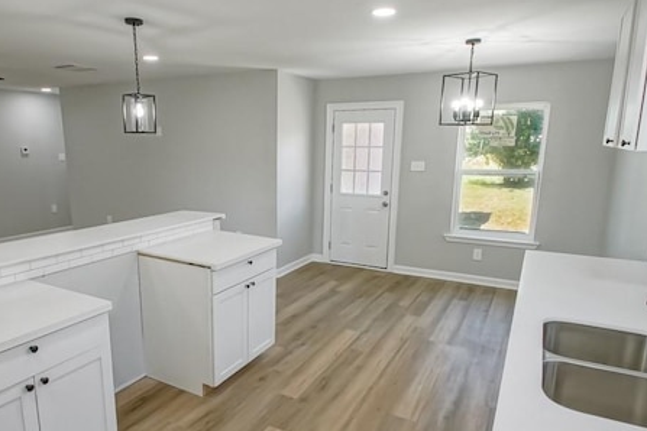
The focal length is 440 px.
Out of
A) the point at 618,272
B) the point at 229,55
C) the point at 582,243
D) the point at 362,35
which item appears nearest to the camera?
the point at 618,272

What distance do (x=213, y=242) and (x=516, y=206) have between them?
11.3 feet

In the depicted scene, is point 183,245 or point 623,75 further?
point 183,245

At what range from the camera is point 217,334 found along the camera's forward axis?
8.71 ft

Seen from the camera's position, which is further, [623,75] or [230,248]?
[230,248]

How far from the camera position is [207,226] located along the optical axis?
342cm

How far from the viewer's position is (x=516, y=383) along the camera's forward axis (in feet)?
4.39

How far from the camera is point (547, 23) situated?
304cm

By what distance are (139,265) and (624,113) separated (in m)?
2.70

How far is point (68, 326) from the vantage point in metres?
1.71

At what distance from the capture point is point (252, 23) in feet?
9.56

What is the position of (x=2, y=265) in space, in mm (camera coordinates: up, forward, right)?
(-239, 1950, -1539)

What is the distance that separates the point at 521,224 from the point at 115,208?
17.9 ft

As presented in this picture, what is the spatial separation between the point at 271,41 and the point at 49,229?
242 inches

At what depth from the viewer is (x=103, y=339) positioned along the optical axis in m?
1.88

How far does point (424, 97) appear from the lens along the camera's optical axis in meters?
5.13

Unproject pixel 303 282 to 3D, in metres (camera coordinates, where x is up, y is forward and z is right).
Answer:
(-0.79, 5.05, -0.25)

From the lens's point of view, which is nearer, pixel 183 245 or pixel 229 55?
pixel 183 245

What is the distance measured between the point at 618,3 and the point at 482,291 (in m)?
3.07

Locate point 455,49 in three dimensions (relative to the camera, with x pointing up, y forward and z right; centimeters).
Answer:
(138, 384, 108)

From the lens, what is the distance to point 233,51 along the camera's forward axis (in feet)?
12.4

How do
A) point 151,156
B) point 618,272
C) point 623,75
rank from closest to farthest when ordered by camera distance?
point 623,75
point 618,272
point 151,156

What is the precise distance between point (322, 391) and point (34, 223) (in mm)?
6570
